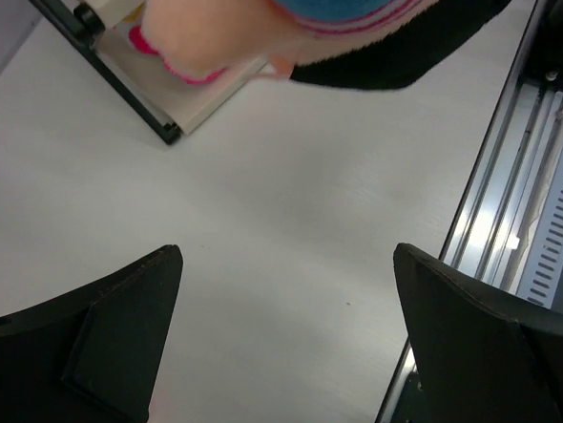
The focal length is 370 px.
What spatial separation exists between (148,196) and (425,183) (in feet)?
1.199

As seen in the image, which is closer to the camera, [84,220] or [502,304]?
[502,304]

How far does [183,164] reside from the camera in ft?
1.676

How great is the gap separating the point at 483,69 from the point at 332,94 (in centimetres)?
21.3

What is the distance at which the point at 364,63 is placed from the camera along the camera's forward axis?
0.485ft

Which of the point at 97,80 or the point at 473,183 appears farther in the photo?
the point at 97,80

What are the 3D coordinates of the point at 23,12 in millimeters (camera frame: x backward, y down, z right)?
(-590, -319, -414)

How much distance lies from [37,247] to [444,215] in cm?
53.4

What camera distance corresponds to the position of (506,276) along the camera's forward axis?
437 mm

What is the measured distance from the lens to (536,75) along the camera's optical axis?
495mm

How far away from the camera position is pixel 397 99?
20.07 inches

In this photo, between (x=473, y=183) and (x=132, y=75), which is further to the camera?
(x=132, y=75)

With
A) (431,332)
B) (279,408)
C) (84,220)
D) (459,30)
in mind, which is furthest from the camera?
(84,220)

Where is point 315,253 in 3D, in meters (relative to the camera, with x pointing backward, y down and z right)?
(-0.465, 0.052, 0.042)

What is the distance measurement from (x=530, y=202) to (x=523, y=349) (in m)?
0.473

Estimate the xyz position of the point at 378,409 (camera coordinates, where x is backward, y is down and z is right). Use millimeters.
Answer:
(-414, 220, 108)

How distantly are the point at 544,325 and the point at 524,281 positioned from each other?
0.438m

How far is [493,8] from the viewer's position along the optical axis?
0.137 metres

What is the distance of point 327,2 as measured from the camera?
0.258 feet

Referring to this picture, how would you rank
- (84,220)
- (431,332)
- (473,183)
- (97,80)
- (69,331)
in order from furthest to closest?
(97,80) > (84,220) > (473,183) > (431,332) > (69,331)

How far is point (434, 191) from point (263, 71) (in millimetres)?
291

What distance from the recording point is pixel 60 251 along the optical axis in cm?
49.3

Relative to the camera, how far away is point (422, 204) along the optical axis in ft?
1.538
